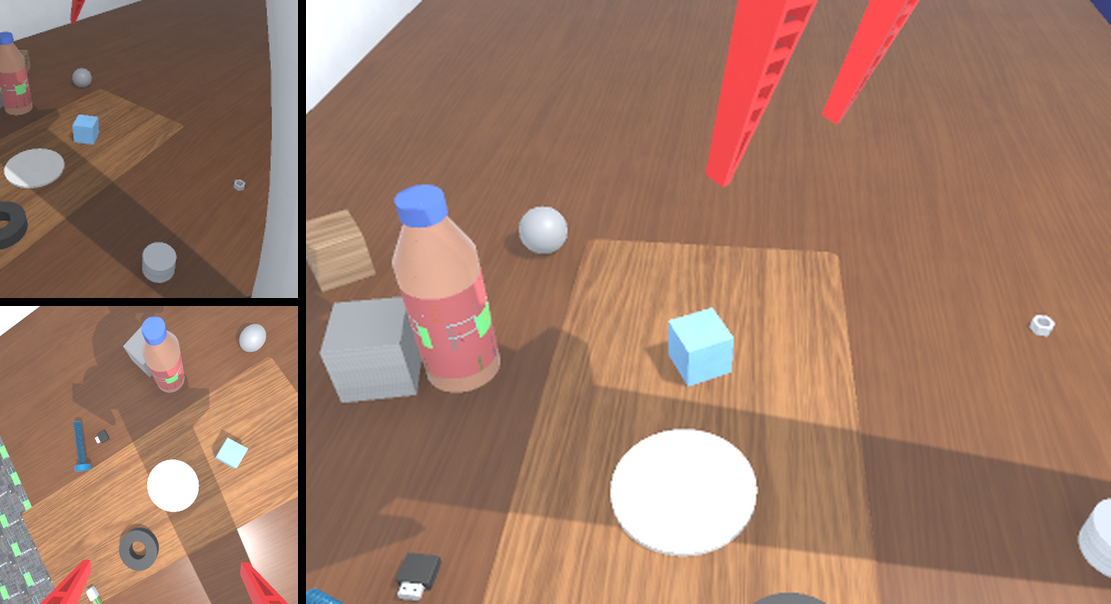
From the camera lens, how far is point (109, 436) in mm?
438

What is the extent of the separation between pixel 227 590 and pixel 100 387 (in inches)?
17.84

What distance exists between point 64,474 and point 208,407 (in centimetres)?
32.2

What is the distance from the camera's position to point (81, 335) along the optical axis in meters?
0.465

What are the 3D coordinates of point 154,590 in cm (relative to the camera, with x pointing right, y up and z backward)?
(1.2, -25.4, -40.0)

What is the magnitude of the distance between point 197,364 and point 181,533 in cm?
31.9

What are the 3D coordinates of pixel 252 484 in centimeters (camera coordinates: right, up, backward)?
(18.4, -5.2, -36.8)

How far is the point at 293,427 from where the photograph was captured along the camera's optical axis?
14.04 inches

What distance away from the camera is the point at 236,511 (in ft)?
1.220

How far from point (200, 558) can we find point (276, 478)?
19.5cm

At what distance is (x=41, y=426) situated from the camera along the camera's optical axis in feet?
1.562

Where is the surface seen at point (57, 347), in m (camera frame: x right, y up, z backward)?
(-0.196, 0.232, -0.477)

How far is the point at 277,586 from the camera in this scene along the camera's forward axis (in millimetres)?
352

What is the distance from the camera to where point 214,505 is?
0.382m

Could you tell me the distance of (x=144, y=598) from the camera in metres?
0.404

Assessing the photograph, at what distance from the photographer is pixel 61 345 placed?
475mm
